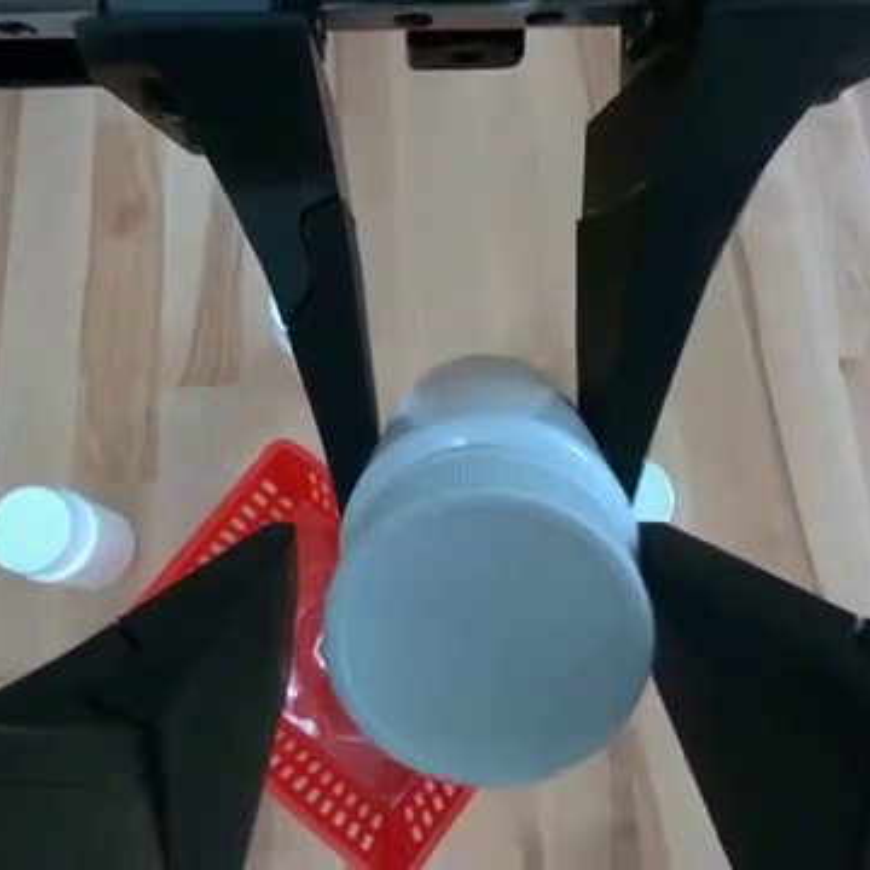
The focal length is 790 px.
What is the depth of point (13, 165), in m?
0.446
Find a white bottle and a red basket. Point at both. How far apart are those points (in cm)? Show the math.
White bottle: at (56, 535), depth: about 31.8 cm
Red basket: at (378, 810), depth: about 33.5 cm
Difference in the image plane: about 17.7 cm
Depth difference = 33.5 - 31.8 = 1.7 cm
Distance = sqrt(difference in the image plane^2 + depth difference^2) = sqrt(17.7^2 + 1.7^2) = 17.8 cm
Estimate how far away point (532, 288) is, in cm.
41.9
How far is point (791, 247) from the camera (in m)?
0.423
